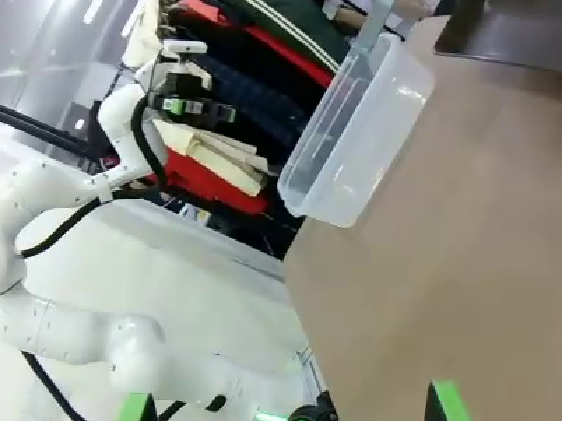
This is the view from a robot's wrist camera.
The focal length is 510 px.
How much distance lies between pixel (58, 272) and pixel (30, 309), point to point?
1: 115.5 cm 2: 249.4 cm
1
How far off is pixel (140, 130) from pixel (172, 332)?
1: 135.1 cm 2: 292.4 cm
1
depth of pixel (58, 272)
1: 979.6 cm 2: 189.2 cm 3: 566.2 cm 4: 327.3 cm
2
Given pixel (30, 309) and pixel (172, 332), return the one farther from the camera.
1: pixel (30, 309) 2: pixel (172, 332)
2
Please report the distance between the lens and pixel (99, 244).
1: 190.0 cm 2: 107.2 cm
1
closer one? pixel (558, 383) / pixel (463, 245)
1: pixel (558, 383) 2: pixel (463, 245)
1
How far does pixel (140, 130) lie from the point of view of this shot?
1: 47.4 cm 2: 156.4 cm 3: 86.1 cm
3
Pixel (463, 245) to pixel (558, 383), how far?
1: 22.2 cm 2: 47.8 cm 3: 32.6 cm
1
